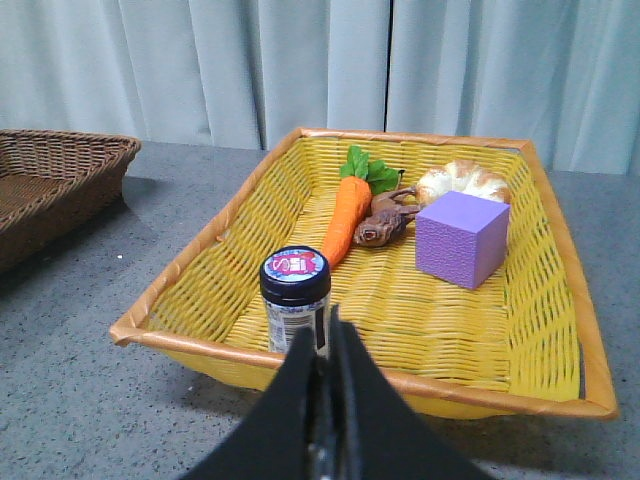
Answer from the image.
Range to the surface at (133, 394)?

34.7 cm.

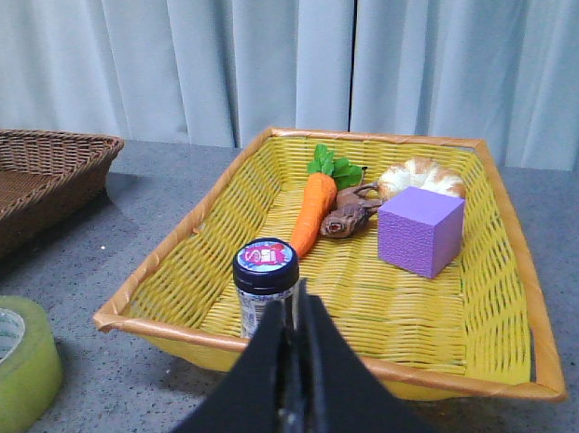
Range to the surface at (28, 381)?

30.9 cm.

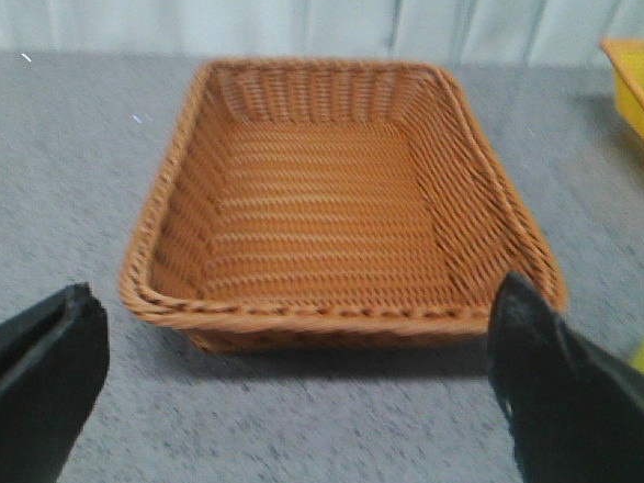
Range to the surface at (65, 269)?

37.3 cm.

